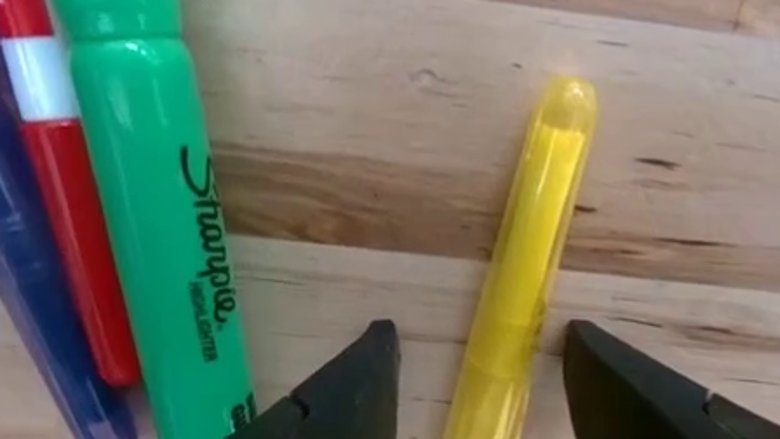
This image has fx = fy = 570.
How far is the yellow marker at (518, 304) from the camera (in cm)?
9.1
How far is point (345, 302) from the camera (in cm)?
9.5
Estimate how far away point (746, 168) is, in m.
0.088
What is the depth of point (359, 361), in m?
0.086
